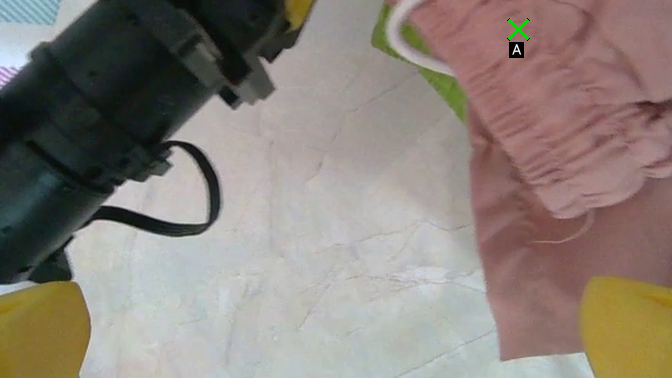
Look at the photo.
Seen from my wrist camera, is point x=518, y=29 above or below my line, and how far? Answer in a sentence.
I'd say 3.1cm up.
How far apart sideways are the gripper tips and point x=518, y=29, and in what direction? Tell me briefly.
About 5.8cm right, I think.
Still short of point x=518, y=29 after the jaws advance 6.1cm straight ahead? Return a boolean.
true
